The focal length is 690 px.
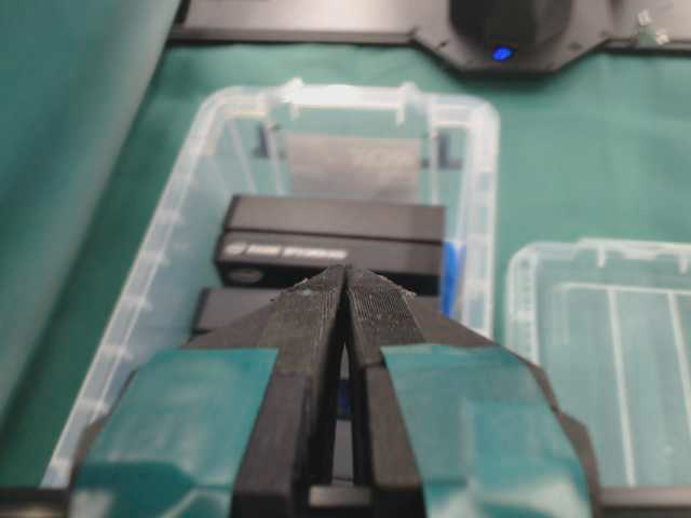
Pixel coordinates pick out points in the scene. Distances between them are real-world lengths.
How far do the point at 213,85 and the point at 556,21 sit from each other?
1.134 feet

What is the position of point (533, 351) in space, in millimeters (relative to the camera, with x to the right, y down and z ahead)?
(145, 70, 497)

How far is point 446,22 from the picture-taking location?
68.9cm

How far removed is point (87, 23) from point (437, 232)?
36.1 cm

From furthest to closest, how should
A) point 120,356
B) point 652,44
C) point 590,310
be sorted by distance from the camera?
point 652,44
point 590,310
point 120,356

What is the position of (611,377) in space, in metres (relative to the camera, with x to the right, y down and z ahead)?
(0.197, 0.087, 0.483)

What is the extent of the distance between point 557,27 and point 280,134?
1.155 feet

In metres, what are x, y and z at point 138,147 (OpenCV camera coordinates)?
(-0.189, -0.104, 0.666)

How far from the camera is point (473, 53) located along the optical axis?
26.03 inches

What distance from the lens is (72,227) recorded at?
0.578m

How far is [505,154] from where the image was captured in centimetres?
62.1

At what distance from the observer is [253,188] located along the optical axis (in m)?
0.498

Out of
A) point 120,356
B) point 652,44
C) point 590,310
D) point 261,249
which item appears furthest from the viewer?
point 652,44

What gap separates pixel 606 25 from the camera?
26.48 inches

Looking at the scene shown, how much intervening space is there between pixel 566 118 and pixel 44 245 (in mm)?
472

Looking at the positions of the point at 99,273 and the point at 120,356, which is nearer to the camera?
the point at 120,356

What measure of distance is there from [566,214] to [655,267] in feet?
0.271

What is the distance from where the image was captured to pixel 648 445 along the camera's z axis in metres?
0.452

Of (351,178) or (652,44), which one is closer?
(351,178)

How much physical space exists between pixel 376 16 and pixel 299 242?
1.276 ft

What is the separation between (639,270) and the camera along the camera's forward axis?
53.3 cm

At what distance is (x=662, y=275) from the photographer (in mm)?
530

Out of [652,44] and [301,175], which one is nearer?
[301,175]
